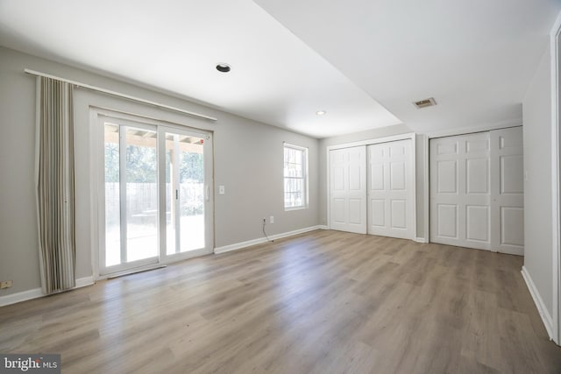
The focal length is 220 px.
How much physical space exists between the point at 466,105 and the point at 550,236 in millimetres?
2141

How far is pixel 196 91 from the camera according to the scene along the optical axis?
3.21m

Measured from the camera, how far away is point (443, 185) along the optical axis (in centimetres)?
441

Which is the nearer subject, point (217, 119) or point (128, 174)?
point (128, 174)

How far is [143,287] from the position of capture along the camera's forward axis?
2576 millimetres

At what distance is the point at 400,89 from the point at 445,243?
11.1ft

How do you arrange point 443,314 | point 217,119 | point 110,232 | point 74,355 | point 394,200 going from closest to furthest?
point 74,355 → point 443,314 → point 110,232 → point 217,119 → point 394,200

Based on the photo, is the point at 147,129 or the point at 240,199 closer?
the point at 147,129

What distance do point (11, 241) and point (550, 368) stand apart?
4.48 meters

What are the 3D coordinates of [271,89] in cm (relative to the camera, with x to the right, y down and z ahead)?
(-13, -137, 312)

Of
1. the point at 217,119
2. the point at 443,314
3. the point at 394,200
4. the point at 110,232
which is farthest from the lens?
the point at 394,200

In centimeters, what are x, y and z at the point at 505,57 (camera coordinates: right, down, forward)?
(203, -117, 200)

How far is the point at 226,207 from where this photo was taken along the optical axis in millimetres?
4078

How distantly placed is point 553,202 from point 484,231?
2947 millimetres

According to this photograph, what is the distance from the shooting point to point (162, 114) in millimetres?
3311

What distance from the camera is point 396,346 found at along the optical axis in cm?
158

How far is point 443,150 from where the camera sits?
442cm

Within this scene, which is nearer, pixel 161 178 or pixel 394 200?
pixel 161 178

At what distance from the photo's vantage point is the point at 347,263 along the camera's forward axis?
332 centimetres

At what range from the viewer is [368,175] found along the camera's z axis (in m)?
5.39

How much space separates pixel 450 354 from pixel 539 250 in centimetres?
154

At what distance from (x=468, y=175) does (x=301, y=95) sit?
3493 mm

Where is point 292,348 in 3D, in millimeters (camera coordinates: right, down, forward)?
(84, 1143, 1572)
